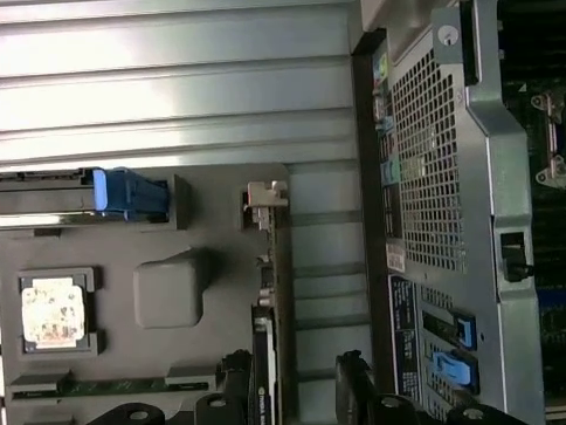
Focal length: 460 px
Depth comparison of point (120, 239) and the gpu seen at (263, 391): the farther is point (120, 239).
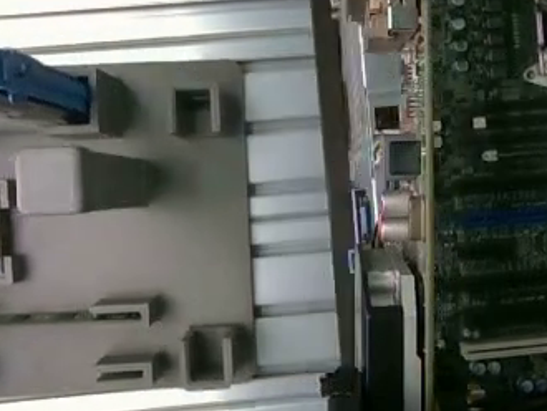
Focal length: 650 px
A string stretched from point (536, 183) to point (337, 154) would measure 128 mm.
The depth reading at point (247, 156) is 430 mm.
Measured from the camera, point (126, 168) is 385 mm away.
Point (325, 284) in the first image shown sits 350 mm from the camera.
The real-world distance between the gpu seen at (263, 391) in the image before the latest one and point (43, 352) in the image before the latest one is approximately 171 mm.
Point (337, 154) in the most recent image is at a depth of 411 mm.
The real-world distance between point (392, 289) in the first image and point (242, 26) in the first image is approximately 225 mm.
